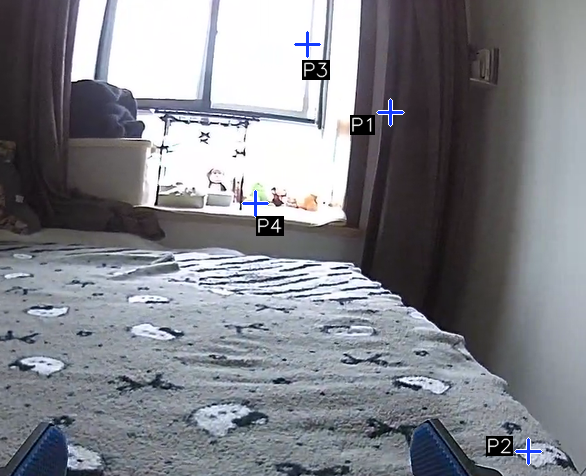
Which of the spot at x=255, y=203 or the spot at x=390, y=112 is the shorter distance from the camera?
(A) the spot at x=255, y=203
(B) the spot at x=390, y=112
B
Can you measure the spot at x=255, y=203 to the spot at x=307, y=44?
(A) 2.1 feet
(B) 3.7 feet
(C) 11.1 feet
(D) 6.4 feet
B
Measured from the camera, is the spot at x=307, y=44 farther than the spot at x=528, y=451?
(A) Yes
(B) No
A
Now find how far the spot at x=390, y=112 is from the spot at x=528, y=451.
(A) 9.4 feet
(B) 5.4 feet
B
